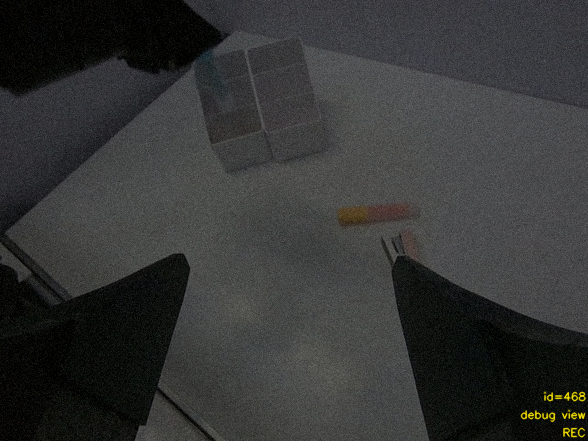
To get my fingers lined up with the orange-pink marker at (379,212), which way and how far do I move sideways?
right by 0.116 m
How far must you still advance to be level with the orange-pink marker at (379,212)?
0.264 m
